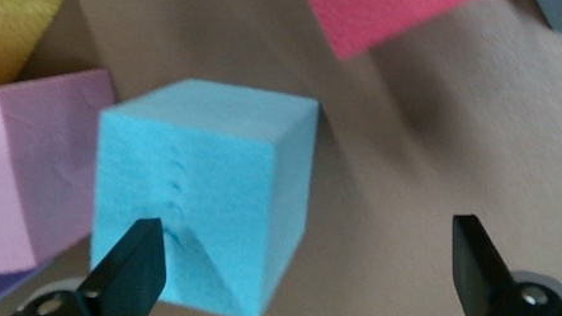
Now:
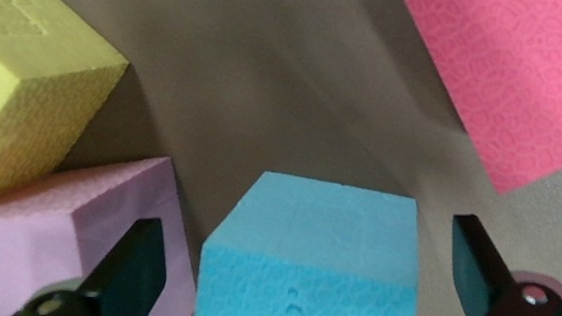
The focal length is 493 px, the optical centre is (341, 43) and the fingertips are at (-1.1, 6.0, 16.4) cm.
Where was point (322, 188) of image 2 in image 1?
[234, 90]
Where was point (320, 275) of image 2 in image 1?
[197, 135]
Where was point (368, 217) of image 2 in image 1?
[264, 107]
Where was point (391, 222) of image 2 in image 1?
[284, 111]
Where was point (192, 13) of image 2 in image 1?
out of view
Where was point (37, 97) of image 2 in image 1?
out of view
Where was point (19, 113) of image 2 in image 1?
out of view
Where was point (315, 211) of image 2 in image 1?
[217, 102]
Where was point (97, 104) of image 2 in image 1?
[42, 24]
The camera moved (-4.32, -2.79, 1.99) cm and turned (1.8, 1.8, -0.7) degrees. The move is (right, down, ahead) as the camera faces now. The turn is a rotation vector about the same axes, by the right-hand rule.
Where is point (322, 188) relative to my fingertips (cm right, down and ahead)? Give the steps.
In image 1: (234, 90)
Lens distortion: small
Corrected for the turn = (234, 90) rotated by (-1.8, -1.8, 0.7) degrees = (217, 105)
Disparity in x = 217 - 322 = -105 px
Pixels from centre = 217 - 341 = -124 px
Depth = (focal length * move right - pixels from centre * move ahead) / disparity = (493 * (-4.32) - (-124) * 1.99) / (-105) = (-2129.76 - (-246.76)) / (-105) = -1883 / (-105) = 17.9 cm
Right of the camera = (x - centre x) * depth / focal length = (322 - 341) * 17.9 / 493 = -0.7 cm
Down from the camera = (y - centre y) * depth / focal length = (188 - 43) * 17.9 / 493 = 5.3 cm
From the fingertips = (right, down, depth) - fingertips = (-0.7, 5.3, 17.9) - (-1.1, 6.0, 16.4) = (0.4, -0.7, 1.5) cm
If I closed now, would that point be between the fingertips? no
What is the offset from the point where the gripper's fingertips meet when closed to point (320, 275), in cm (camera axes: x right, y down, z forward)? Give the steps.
In image 1: (197, 135)
Lens distortion: small
Corrected for the turn = (197, 135) rotated by (-1.8, -1.8, 0.7) degrees = (178, 150)
Disparity in x = 178 - 320 = -142 px
Pixels from centre = 178 - 341 = -163 px
Depth = (focal length * move right - pixels from centre * move ahead) / disparity = (493 * (-4.32) - (-163) * 1.99) / (-142) = (-2129.76 - (-324.37)) / (-142) = -1805.39 / (-142) = 12.7 cm
Right of the camera = (x - centre x) * depth / focal length = (320 - 341) * 12.7 / 493 = -0.5 cm
Down from the camera = (y - centre y) * depth / focal length = (275 - 43) * 12.7 / 493 = 6.0 cm
From the fingertips = (right, down, depth) - fingertips = (-0.5, 6.0, 12.7) - (-1.1, 6.0, 16.4) = (0.6, 0.0, -3.7) cm
If I closed now, would that point be between the fingertips? maybe
